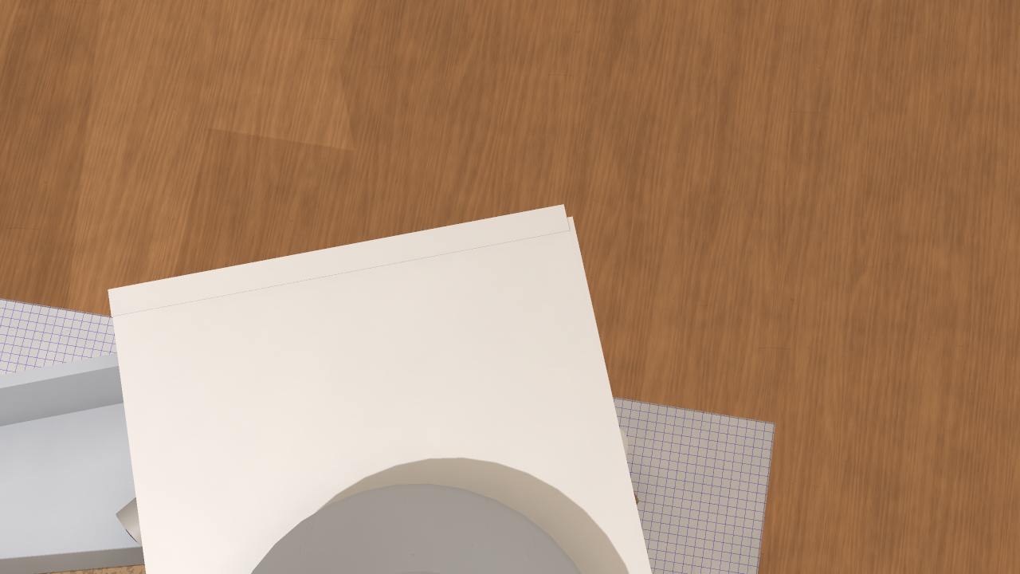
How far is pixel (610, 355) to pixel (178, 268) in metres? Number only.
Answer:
0.62
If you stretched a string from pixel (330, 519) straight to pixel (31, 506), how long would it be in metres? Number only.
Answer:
0.26
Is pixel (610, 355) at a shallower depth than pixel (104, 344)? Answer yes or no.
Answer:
No.
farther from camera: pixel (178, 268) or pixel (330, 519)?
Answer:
pixel (178, 268)
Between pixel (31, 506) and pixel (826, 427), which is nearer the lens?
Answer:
pixel (31, 506)
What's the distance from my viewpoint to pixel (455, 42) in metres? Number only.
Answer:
2.29
